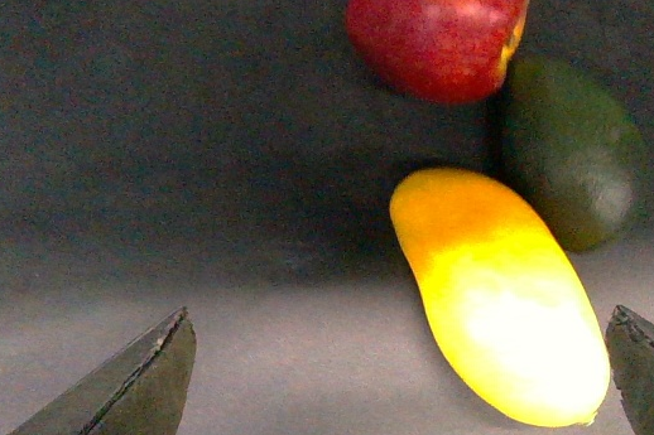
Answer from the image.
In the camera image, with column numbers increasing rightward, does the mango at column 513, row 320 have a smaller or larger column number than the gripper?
larger
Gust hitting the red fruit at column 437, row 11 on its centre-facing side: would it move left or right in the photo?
right
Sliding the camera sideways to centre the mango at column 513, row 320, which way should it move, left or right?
right
